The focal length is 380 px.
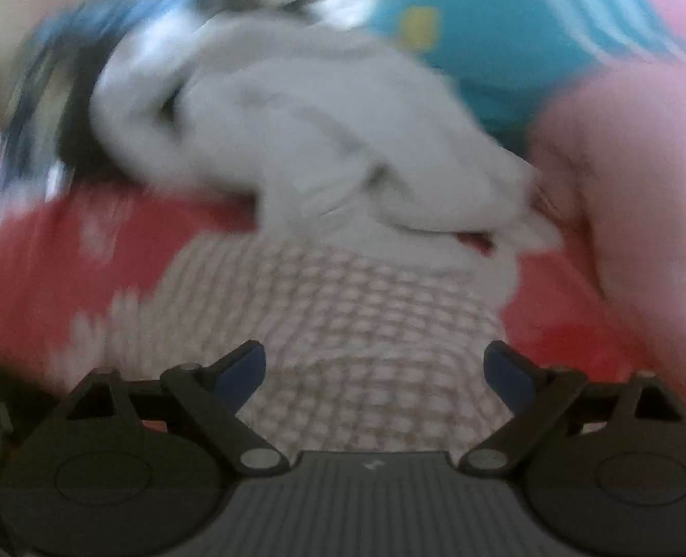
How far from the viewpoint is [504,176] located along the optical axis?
26.1cm

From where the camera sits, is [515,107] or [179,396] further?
[515,107]

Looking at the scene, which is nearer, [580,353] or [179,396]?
[179,396]

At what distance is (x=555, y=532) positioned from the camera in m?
0.040

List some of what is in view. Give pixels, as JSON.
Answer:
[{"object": "checked cloth", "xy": [366, 331]}]

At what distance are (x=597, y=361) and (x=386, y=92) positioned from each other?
0.238 m

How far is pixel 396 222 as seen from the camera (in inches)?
9.20

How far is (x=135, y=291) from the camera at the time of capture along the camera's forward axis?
0.226m

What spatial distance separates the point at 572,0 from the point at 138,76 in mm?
346

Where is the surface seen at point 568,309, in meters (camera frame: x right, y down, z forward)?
(0.165, 0.024, 0.248)

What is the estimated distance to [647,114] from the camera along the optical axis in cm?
15.7

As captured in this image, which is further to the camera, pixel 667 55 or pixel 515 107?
pixel 515 107

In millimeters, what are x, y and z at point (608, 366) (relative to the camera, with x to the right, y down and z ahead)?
(183, 64, 217)

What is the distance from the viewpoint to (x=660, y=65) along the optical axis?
0.469ft

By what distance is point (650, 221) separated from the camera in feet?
0.574

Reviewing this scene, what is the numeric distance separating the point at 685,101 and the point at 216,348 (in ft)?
1.009

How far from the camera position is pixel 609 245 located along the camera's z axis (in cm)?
22.6
